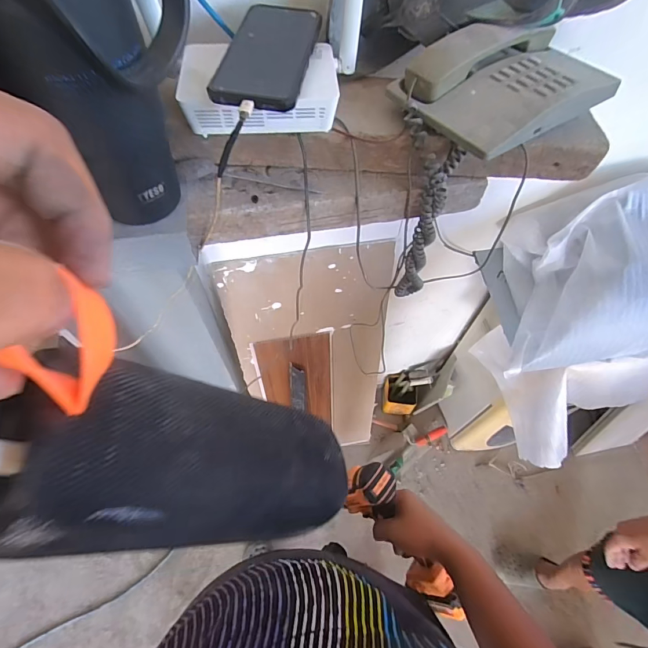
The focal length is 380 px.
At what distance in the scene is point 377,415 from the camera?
1536 millimetres

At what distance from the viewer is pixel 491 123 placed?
0.370 metres

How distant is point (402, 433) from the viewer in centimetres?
145.7

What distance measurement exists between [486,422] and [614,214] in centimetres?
79.7

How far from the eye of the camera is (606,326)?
2.332 feet

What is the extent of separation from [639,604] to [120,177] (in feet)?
3.910

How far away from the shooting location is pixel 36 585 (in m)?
1.235

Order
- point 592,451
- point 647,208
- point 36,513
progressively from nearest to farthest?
point 36,513 < point 647,208 < point 592,451

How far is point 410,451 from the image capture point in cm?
143.6

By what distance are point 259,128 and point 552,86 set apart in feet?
0.979

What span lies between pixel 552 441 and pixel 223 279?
829 mm

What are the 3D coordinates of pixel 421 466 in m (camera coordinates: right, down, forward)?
(0.361, 0.529, 1.429)

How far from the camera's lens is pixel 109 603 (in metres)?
1.228

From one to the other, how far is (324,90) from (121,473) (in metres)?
0.378

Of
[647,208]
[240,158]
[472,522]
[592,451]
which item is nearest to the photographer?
[240,158]

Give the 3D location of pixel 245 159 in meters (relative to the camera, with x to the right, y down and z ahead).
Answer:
(-0.089, -0.185, 0.434)

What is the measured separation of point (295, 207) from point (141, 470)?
0.335 meters

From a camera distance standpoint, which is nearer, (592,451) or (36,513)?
(36,513)

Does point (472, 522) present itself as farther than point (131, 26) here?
Yes

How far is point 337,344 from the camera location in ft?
3.383

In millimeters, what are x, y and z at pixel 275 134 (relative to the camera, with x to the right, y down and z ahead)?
(-52, -200, 406)

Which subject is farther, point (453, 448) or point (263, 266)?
point (453, 448)

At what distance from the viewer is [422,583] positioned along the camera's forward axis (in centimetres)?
55.7
